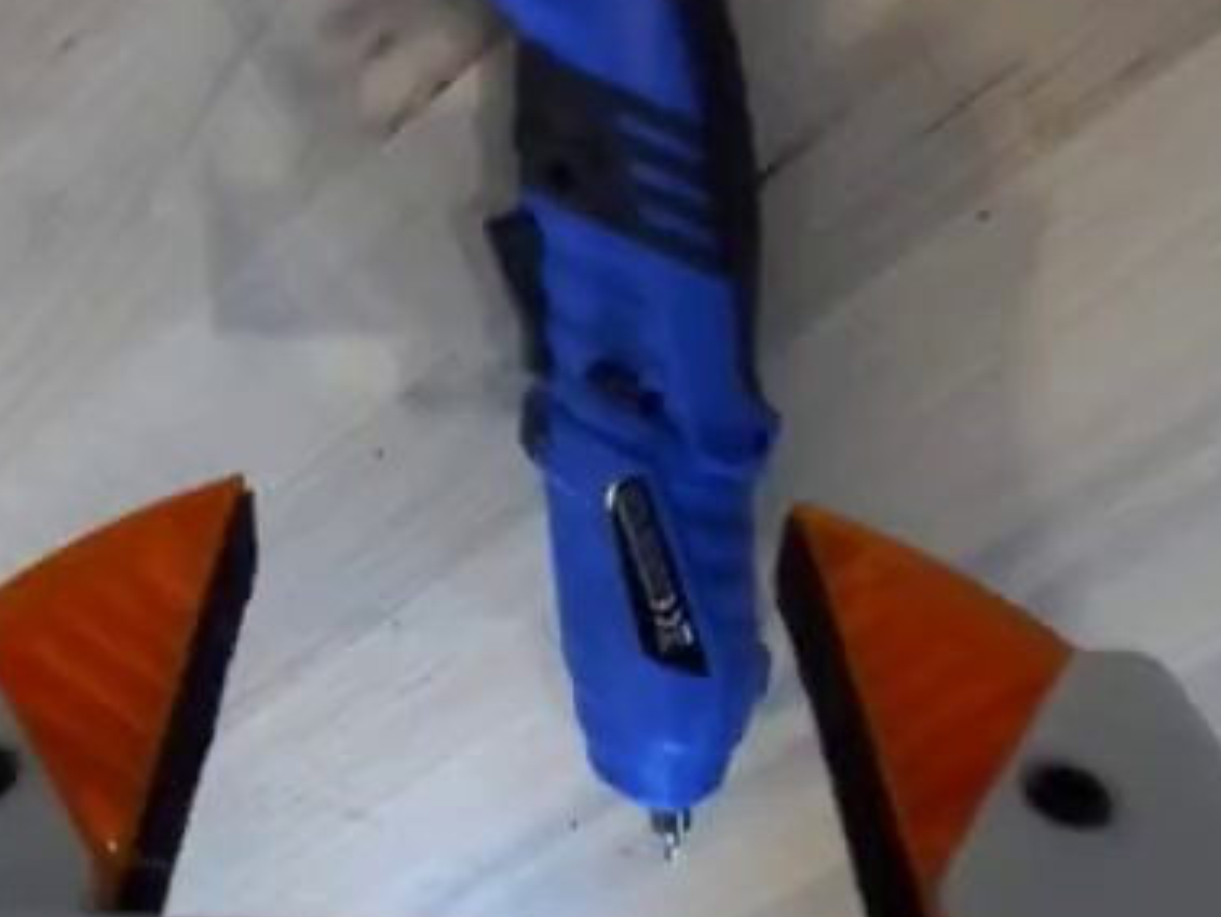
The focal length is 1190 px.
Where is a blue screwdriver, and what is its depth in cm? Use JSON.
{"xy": [623, 244], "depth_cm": 23.2}
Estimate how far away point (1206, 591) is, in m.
0.306
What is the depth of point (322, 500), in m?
0.301
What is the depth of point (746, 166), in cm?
23.4
